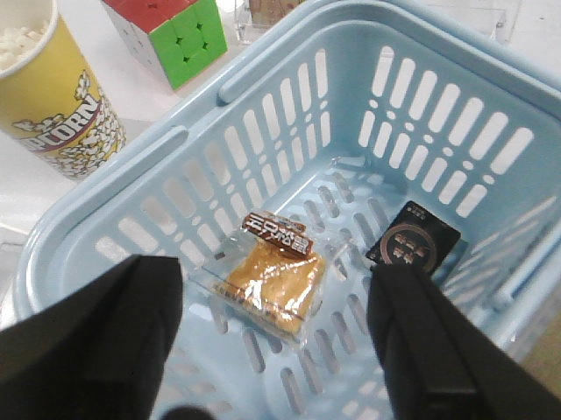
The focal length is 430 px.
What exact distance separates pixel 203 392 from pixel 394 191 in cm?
25.1

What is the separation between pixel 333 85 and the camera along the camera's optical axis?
0.373 meters

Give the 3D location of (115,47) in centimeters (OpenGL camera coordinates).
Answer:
(-21.5, 18.5, -56.1)

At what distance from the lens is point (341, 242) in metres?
0.414

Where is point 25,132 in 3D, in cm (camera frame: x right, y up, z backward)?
(-22.5, 5.1, -38.1)

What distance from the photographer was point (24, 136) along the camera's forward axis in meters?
0.388

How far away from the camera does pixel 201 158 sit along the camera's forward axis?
30.8cm

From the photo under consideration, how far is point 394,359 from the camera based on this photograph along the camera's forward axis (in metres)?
0.089

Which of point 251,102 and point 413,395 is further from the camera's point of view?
point 251,102

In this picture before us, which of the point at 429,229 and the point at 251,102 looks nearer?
the point at 251,102

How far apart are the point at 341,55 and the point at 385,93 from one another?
47 millimetres

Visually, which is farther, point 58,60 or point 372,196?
point 372,196

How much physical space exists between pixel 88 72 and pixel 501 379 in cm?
41.2

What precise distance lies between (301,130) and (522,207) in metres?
0.187

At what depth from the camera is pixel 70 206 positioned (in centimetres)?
25.0

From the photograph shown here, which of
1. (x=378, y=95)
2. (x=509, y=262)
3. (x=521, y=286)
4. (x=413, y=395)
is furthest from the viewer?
(x=378, y=95)

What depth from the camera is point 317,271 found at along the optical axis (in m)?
0.362

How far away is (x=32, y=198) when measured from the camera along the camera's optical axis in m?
0.472

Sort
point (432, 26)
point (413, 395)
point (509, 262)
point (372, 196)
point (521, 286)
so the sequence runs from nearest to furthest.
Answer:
point (413, 395) → point (521, 286) → point (509, 262) → point (432, 26) → point (372, 196)

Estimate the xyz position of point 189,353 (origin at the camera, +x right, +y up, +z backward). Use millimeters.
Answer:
(-78, -140, -371)

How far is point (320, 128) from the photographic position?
0.412 metres

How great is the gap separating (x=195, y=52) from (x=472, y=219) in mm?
347

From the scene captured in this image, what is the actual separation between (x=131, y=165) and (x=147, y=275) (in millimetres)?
172
